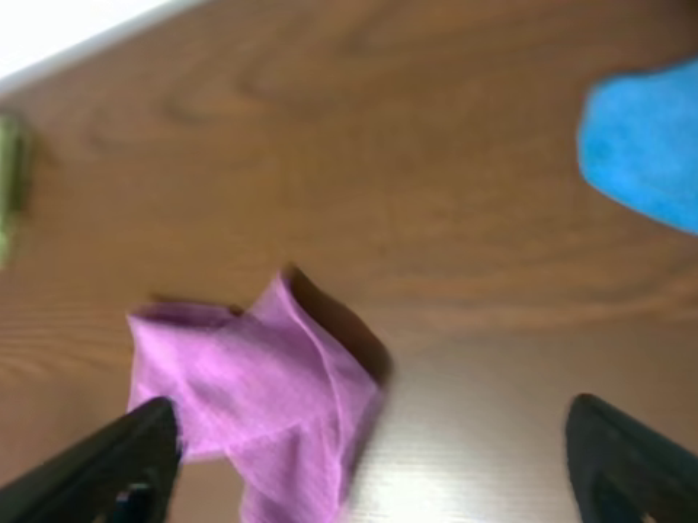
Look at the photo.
(1) Compared with the surface at x=233, y=45, is the surface at x=546, y=361 farther from the camera? True or false?
Solution: False
(2) Tell me how far it is between the surface at x=128, y=286 and the surface at x=656, y=128. Use cm.
Solution: Approximately 47.5 centimetres
(3) Please verify whether the lens is less than 20 centimetres from the surface at x=319, y=272. True or false?
Solution: False
(4) Checking: how far is the surface at x=419, y=334 from my camera right now? Use cm.
Solution: Approximately 35.7 centimetres
(5) Using depth, how far is the surface at x=165, y=369 from the surface at x=319, y=272? Use cm.
Solution: Approximately 18.7 centimetres
(6) camera to the surface at x=165, y=369 distance pls
Use cm.
Solution: Approximately 45.5 centimetres
